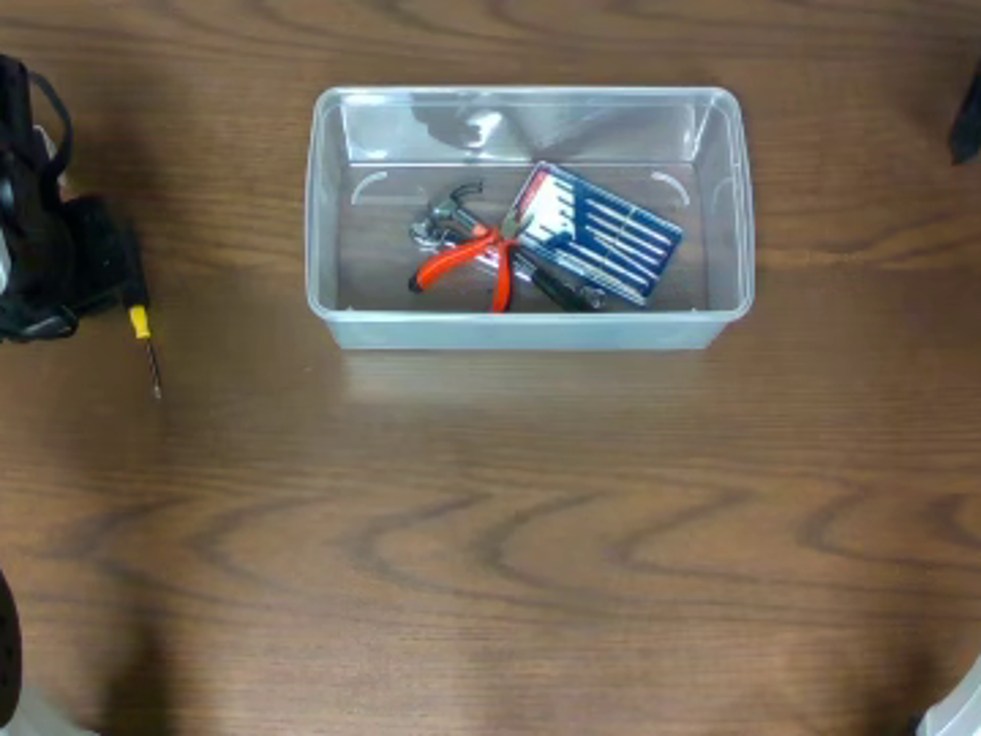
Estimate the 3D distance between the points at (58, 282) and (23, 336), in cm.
6.4
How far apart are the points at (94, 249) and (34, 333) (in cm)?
6.9
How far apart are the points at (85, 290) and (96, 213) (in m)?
0.050
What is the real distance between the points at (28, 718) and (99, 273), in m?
0.296
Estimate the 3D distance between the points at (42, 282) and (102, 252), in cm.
6.1
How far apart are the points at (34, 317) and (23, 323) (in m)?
0.008
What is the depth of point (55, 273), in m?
0.747
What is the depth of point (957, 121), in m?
0.785
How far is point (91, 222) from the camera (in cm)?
79.5
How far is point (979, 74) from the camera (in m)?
0.786
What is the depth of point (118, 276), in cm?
78.9
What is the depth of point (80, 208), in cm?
79.7
